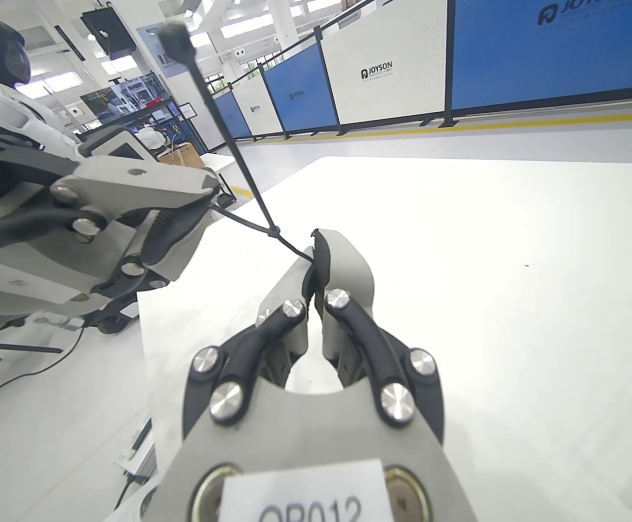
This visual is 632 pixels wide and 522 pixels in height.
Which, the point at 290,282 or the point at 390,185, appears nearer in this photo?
the point at 290,282

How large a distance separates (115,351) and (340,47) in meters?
3.230

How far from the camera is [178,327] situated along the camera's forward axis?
30.8 centimetres

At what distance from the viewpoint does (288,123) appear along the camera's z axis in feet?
11.135

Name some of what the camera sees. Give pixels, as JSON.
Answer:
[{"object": "zip tie", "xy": [232, 144]}]

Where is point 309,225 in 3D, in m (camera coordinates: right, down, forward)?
(-0.016, -0.045, 0.408)

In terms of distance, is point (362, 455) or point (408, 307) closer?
point (362, 455)

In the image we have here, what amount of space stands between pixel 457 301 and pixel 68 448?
68.68 inches

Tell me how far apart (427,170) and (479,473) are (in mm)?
414

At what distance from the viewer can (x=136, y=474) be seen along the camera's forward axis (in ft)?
2.646

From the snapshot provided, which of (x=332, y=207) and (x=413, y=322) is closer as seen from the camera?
(x=413, y=322)

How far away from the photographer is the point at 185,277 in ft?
1.333

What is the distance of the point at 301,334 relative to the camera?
8.6cm

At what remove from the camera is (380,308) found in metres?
0.238

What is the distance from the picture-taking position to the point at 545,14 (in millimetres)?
1351

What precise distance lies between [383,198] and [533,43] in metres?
2.119

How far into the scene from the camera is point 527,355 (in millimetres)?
170

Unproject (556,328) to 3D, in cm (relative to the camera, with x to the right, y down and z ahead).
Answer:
(18.9, 6.2, 17.7)
